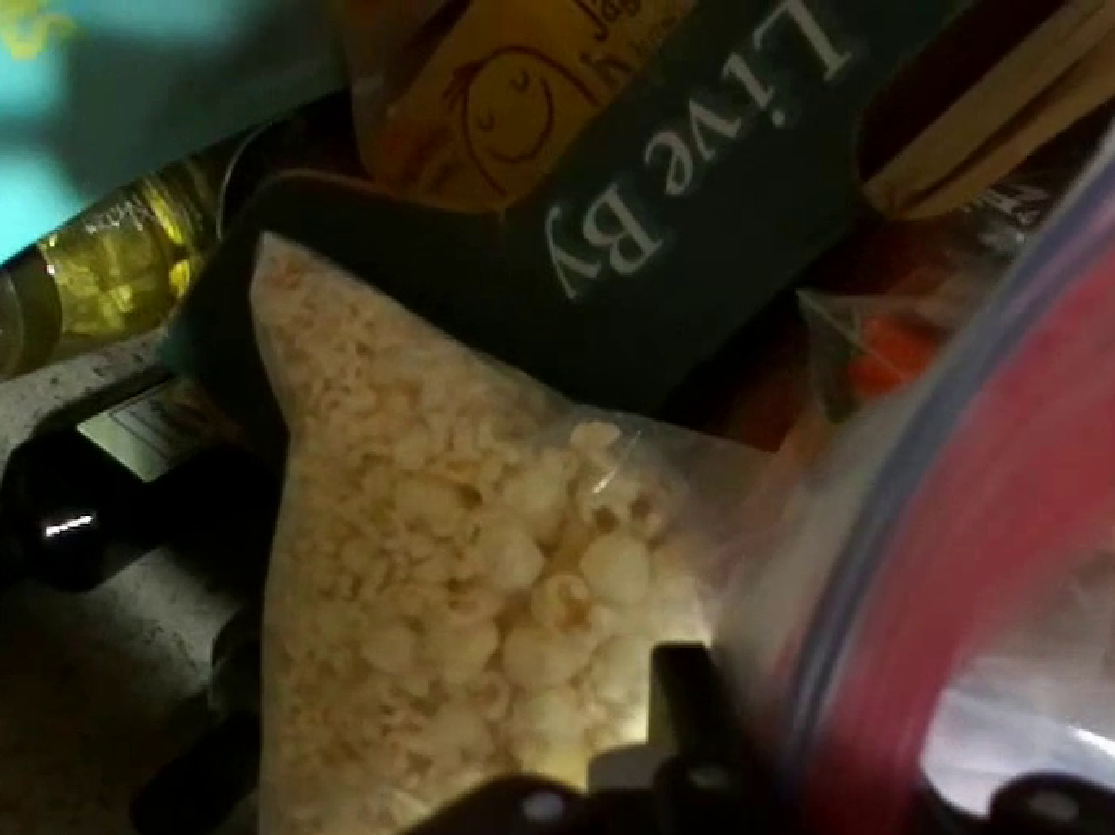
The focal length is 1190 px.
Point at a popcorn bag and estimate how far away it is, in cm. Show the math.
Location: (450, 604)
Edge pixels: (268, 580), (698, 576)
Apparent size = sqrt((698 - 268)**2 + (580 - 576)**2) = 430 px
Physical size ~ 9.1 cm
Depth = focal length * physical size / apparent size = 1190 * 9.1 / 430 = 25.2 cm
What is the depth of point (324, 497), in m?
0.25
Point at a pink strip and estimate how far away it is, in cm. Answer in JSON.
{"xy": [1019, 472], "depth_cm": 12.2}
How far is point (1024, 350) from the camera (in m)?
0.12
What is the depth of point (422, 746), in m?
0.25
